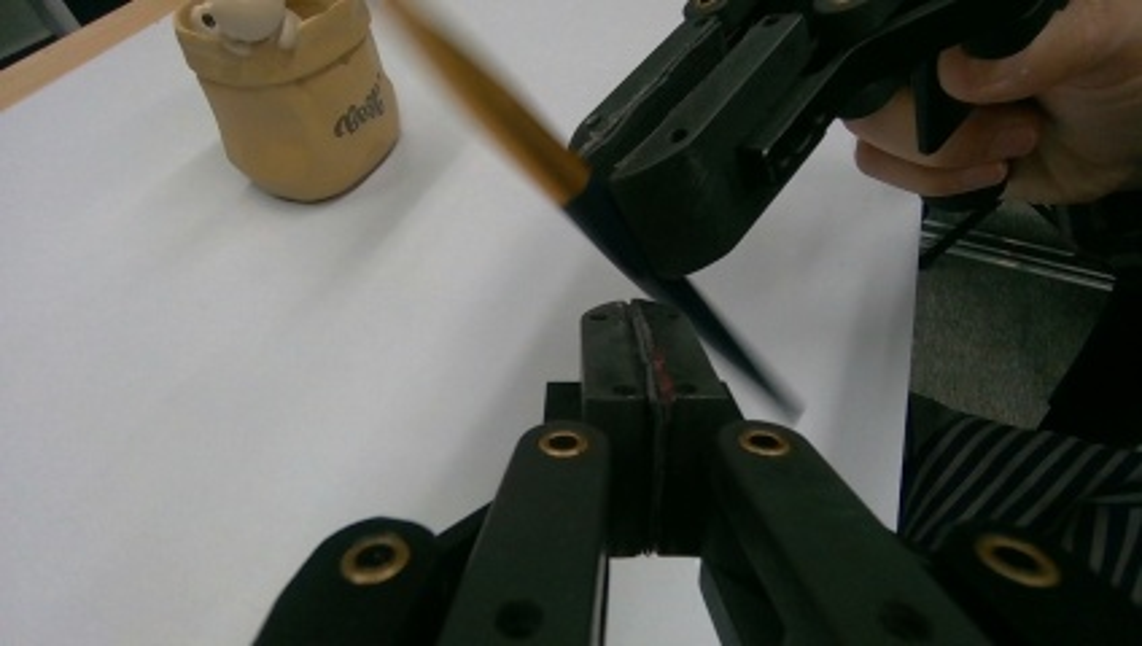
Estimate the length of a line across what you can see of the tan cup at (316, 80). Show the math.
Physical size ≈ 7.5 cm
Edges: (214, 115), (378, 60)
Apparent size = √((378 - 214)² + (115 - 60)²) = 173 px
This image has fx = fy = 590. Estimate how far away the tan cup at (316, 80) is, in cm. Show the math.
Distance from the camera = focal length · physical size / apparent size = 590 · 7.5 / 173 = 25.6 cm
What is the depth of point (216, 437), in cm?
21.0
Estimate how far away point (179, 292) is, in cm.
25.3
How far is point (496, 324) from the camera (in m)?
0.237
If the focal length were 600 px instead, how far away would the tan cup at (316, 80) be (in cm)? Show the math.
Distance from the camera = focal length · physical size / apparent size = 600 · 7.5 / 173 = 26.0 cm
